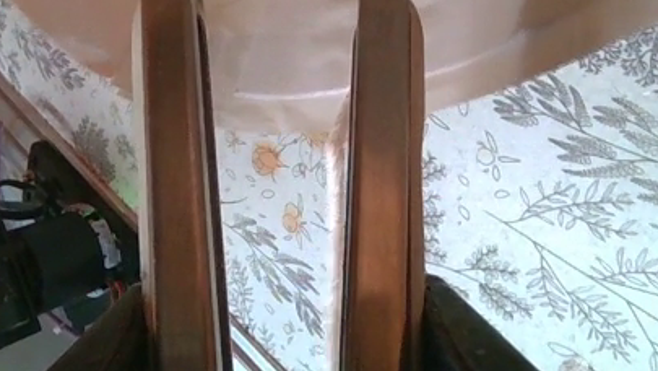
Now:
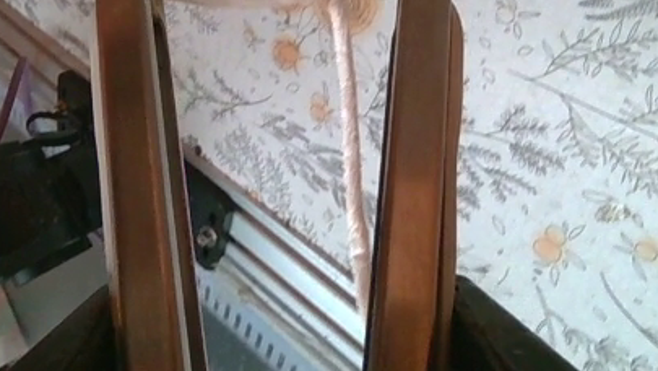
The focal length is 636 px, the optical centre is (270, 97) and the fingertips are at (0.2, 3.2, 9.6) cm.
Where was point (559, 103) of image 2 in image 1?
[531, 250]
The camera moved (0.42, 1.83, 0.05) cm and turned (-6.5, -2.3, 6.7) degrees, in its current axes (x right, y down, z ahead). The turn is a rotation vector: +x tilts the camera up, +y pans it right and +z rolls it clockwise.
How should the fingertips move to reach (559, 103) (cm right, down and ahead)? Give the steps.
Same point in image 1: (531, 250)
Lens distortion: small
Corrected for the turn = (531, 250) rotated by (6.5, 2.3, -6.7) degrees = (568, 145)
Parallax in y = 145 - 103 = 42 px
Pixels from centre = 145 - 97 = 48 px
Depth = (focal length * move down - pixels from centre * move ahead) / parallax = (636 * 1.83 - 48 * 0.05) / 42 = (1163.88 - 2.4) / 42 = 1161.48 / 42 = 27.7 cm
Right of the camera ≈ 12.7 cm
Down from the camera ≈ 0.3 cm
Offset = (right, down, depth) - fingertips = (12.7, 0.3, 27.7) - (0.2, 3.2, 9.6) = (12.5, -2.9, 18.1) cm
Would the fingertips close on that exact spot? no
